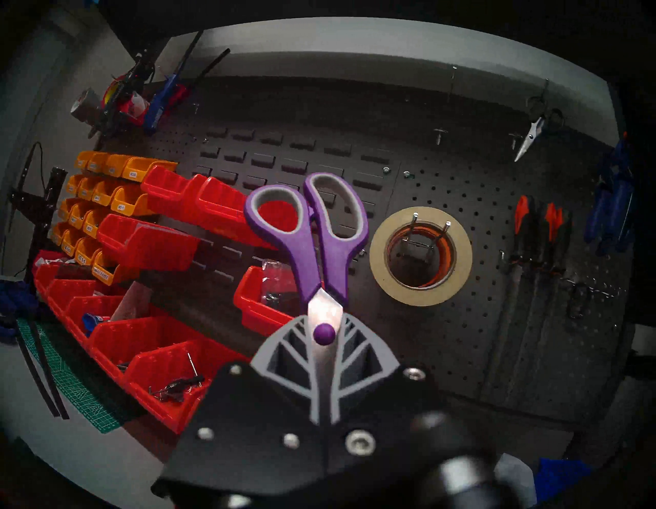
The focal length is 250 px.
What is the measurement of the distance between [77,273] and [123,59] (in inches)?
47.32

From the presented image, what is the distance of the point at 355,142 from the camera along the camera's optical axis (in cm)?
45.2

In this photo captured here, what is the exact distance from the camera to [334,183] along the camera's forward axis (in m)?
0.159

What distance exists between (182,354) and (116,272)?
10.14 inches

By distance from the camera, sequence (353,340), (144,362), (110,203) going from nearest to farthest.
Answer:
1. (353,340)
2. (144,362)
3. (110,203)

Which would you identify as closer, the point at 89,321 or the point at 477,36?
the point at 89,321

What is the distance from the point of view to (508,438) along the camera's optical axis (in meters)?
0.316

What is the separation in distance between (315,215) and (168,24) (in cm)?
95.0

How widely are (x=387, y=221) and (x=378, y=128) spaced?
24.1 centimetres

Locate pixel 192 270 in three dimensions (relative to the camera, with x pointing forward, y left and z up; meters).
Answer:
(0.503, 0.272, -0.037)

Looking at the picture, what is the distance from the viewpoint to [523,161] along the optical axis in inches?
14.59

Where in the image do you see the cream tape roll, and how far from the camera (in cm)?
(390,280), 28.9 cm

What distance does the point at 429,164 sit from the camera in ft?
1.351

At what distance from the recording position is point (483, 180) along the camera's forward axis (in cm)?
38.4

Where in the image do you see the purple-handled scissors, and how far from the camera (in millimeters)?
(308, 256), 121 millimeters

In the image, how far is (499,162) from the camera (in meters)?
0.381

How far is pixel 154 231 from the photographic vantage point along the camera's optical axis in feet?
1.284

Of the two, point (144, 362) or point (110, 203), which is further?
point (110, 203)

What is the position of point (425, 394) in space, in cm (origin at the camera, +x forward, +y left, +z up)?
(6.5, -2.9, -4.0)
